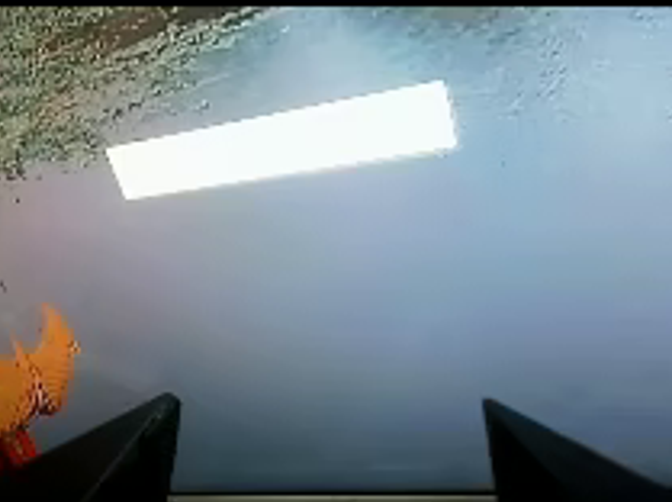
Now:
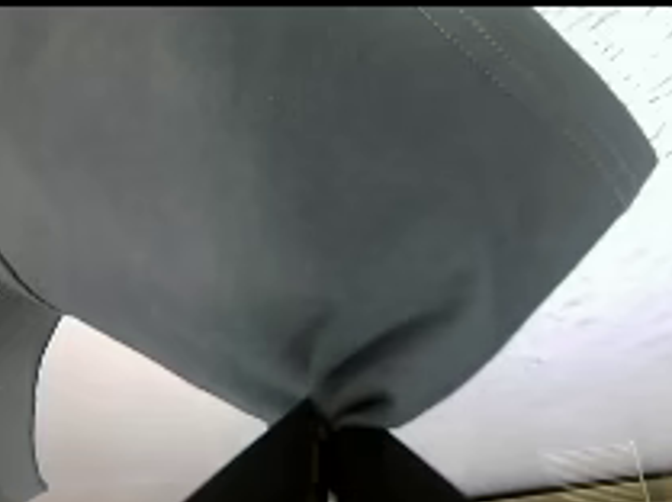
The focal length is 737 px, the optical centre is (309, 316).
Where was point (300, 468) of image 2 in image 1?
on the gripper
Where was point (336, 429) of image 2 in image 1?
on the gripper
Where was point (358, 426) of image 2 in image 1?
on the gripper
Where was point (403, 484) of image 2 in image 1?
on the gripper
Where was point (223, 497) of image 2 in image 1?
on the gripper
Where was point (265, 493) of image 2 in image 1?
on the gripper
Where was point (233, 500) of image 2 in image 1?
on the gripper
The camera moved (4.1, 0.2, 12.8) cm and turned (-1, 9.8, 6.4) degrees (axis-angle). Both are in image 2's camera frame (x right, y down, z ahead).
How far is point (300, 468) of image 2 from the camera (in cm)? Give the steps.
Same point in image 1: it moves with the camera, so can't triangulate
Depth by eye ≈ 12.3 cm
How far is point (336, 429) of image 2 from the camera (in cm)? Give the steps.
Same point in image 1: it moves with the camera, so can't triangulate
Depth by eye ≈ 14.7 cm
